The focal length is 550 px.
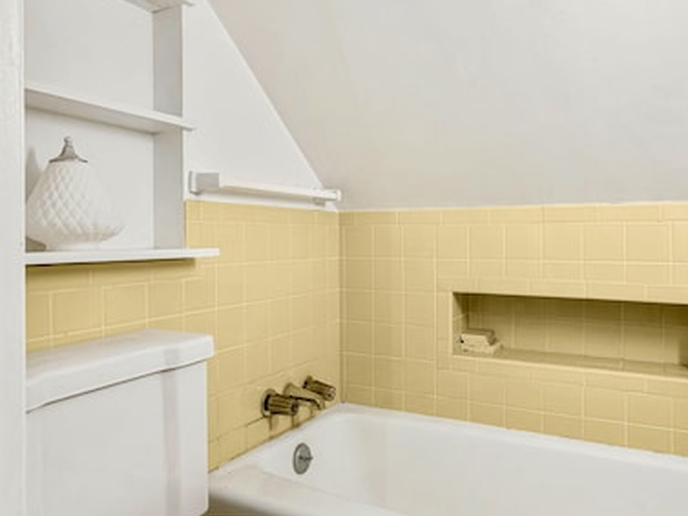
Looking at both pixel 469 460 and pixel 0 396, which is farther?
pixel 469 460

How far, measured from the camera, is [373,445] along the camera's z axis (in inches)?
80.8

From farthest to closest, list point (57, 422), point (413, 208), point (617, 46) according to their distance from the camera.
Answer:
point (413, 208) → point (617, 46) → point (57, 422)

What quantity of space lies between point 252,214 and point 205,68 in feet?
1.51

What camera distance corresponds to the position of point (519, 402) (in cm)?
195

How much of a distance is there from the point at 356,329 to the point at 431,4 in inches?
49.3

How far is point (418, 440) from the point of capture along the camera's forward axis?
1990mm

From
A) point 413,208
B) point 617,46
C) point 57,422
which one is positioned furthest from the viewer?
point 413,208

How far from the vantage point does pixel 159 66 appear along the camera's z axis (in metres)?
1.52

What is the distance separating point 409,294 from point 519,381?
501 millimetres

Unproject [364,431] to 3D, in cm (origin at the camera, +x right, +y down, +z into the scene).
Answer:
(8, 64, 207)

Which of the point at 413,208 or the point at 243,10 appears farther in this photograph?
the point at 413,208

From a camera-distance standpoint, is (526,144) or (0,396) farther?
(526,144)

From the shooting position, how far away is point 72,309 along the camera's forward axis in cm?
127

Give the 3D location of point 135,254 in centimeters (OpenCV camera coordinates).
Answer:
(-49, -1, 130)

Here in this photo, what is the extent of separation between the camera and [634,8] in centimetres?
130

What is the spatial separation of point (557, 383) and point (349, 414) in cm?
75

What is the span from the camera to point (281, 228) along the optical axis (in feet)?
6.34

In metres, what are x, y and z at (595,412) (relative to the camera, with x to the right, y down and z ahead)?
(0.83, 0.51, 1.83)

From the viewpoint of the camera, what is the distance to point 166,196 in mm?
1527

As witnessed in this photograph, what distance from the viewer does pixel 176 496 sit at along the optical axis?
125 cm

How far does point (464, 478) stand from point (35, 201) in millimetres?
1556

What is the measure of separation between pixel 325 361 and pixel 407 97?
1.06 m
